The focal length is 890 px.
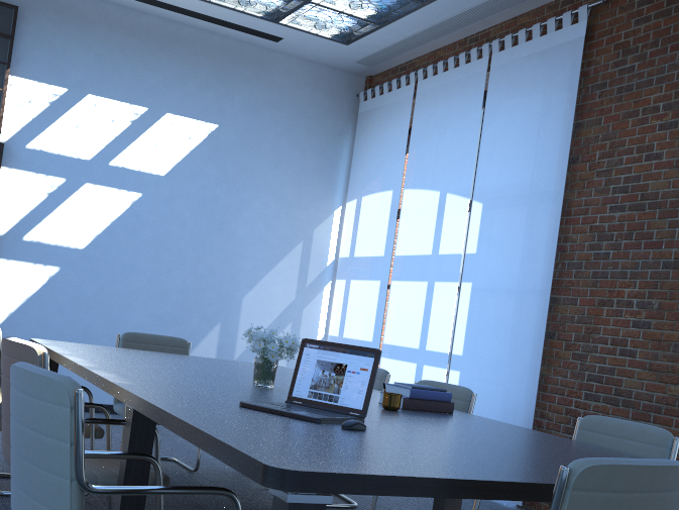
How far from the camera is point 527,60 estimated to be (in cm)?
733

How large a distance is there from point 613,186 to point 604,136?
1.33 feet

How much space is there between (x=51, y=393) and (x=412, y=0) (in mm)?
6122

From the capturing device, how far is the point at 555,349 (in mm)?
6498

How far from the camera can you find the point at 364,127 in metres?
9.90

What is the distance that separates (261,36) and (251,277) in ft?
8.99

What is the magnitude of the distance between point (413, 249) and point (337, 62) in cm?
255

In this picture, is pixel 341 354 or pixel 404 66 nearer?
pixel 341 354

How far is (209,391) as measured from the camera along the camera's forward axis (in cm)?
379

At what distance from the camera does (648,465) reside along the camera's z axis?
215cm

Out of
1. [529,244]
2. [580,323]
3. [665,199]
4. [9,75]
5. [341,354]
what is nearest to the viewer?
[341,354]

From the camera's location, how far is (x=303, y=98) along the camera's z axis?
993cm

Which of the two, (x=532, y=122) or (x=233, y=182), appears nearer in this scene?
(x=532, y=122)

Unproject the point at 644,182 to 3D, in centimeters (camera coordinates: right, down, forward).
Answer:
(205, -49, 598)

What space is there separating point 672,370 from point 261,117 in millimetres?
5591

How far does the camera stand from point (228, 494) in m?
2.60

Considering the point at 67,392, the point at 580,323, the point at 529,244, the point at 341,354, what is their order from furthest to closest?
the point at 529,244
the point at 580,323
the point at 341,354
the point at 67,392

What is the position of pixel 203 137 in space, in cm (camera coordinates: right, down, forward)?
(-140, -120, 944)

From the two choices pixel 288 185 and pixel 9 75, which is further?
pixel 288 185

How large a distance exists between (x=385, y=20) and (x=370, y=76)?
1770mm

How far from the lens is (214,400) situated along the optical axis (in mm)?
3422

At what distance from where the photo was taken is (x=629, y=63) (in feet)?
20.8

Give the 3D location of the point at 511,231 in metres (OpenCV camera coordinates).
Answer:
(1.37, -0.19, 7.12)
